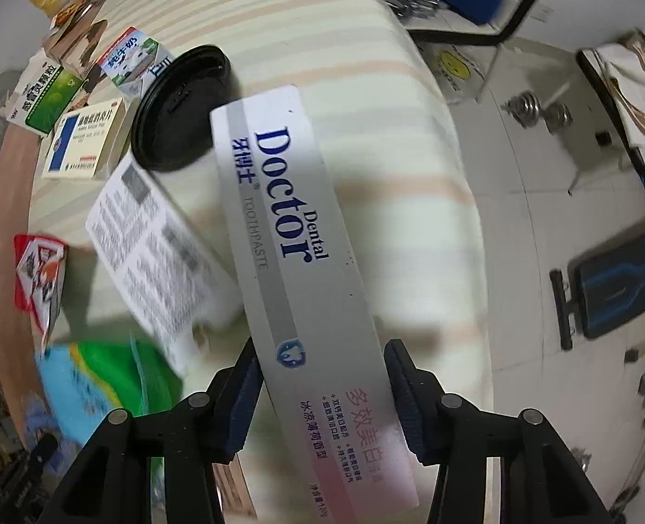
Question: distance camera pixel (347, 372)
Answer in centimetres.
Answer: 9 centimetres

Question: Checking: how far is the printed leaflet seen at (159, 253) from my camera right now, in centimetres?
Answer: 16 centimetres

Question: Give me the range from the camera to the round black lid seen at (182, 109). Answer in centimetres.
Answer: 16 centimetres

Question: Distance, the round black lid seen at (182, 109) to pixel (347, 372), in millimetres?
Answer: 194 millimetres

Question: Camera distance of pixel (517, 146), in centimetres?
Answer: 84 centimetres

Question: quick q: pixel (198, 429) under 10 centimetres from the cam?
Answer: yes

